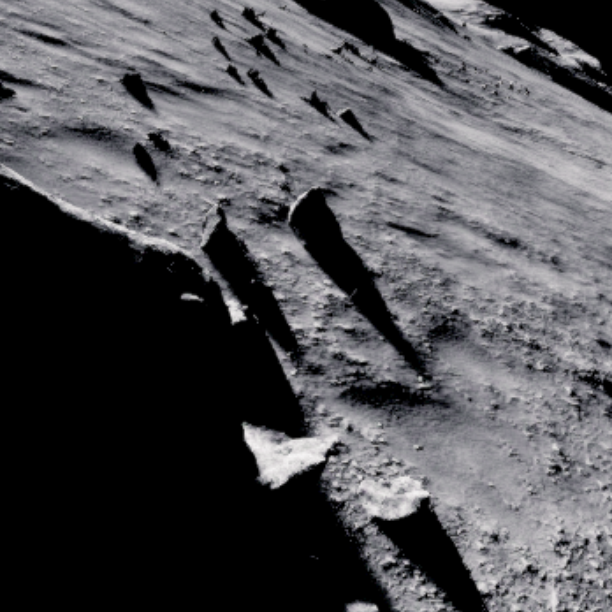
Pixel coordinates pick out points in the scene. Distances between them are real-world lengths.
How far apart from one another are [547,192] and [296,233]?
38.3ft

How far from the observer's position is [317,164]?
8.46 m

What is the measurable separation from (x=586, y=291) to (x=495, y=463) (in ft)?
20.5

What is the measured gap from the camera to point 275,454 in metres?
2.97

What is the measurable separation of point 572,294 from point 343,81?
30.0ft

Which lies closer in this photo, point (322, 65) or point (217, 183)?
point (217, 183)

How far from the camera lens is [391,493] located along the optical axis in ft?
10.9

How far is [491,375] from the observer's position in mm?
5481

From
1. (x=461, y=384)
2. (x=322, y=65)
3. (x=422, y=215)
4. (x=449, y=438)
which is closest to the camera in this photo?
(x=449, y=438)

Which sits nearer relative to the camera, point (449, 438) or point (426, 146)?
point (449, 438)

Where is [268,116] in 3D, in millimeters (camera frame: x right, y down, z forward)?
(-648, -2972, 9346)

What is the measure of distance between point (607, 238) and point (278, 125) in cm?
905

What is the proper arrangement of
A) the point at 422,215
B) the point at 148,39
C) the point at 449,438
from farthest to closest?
1. the point at 148,39
2. the point at 422,215
3. the point at 449,438

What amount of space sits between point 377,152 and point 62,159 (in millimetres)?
6863

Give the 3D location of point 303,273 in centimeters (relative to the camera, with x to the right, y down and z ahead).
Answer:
(-4, -28, 539)

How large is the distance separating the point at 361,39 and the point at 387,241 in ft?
82.3

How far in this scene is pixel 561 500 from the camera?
4.30m

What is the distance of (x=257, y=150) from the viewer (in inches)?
305

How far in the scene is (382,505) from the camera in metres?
3.25

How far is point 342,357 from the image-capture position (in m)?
4.50

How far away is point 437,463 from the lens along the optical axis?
3.95 metres

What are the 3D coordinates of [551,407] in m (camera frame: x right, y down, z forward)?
(2.31, 0.99, 5.52)

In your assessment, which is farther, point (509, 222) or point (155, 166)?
point (509, 222)
